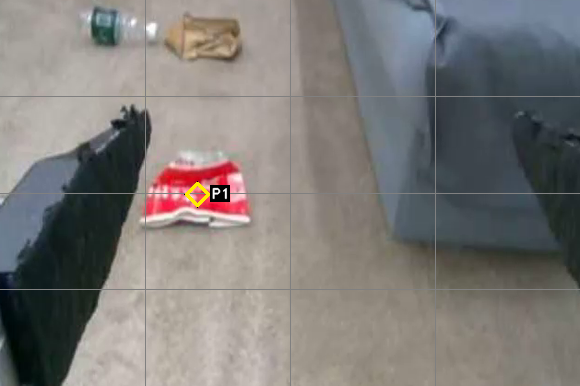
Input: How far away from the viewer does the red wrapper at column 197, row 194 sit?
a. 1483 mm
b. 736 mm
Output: b
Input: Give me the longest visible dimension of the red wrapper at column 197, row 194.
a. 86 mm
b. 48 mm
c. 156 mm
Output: c
